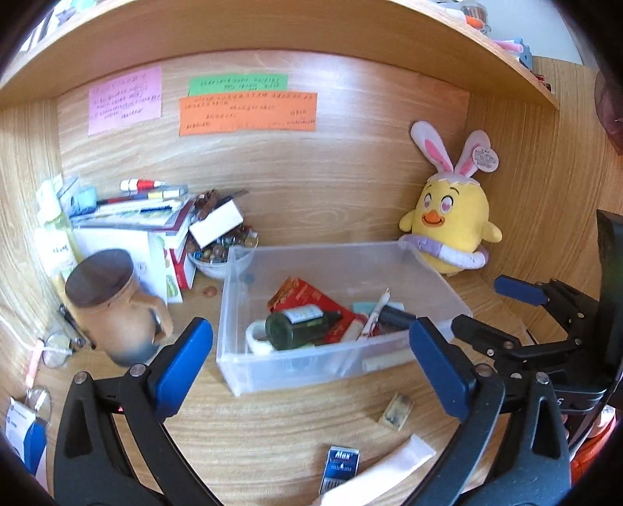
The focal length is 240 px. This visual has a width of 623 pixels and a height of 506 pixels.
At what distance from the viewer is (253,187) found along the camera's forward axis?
1.203 feet

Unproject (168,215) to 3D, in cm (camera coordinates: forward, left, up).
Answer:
(24.2, 16.7, 4.3)

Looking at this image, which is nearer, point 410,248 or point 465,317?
point 465,317

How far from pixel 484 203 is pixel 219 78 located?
454 millimetres

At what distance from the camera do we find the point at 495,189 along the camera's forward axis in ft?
1.091

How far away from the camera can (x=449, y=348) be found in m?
0.074

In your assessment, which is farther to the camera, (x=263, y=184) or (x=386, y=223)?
(x=386, y=223)

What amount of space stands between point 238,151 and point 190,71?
0.155 meters

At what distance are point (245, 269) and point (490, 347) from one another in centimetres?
28.7

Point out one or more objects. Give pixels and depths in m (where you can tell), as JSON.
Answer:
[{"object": "dark green bottle", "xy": [300, 327], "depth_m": 0.212}, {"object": "brown lidded mug", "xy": [113, 300], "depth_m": 0.159}, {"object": "small tan eraser", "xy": [396, 411], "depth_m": 0.185}, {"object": "yellow chick plush", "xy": [452, 226], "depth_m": 0.328}, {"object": "red packet", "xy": [312, 298], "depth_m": 0.291}, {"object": "blue Max staple box", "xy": [340, 469]}]

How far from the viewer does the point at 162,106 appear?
0.835 ft

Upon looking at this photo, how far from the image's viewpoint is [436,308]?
27.1 cm

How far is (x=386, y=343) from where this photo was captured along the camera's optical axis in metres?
0.193

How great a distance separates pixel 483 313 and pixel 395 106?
1.239 feet

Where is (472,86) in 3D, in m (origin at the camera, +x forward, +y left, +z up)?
(0.278, -0.292, 0.299)

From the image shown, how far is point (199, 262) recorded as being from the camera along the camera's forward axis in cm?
30.2

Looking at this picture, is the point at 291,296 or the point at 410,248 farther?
the point at 410,248

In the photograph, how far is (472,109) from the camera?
33.6cm
